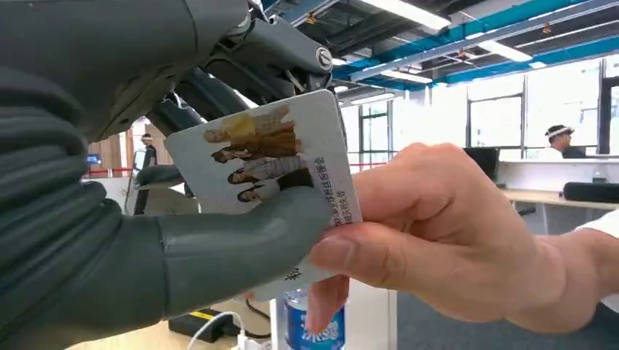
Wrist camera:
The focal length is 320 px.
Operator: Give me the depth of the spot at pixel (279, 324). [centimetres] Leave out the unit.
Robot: 33.1
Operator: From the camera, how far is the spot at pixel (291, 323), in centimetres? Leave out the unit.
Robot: 31.0
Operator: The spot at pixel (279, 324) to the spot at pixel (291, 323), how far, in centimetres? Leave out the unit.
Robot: 2.8
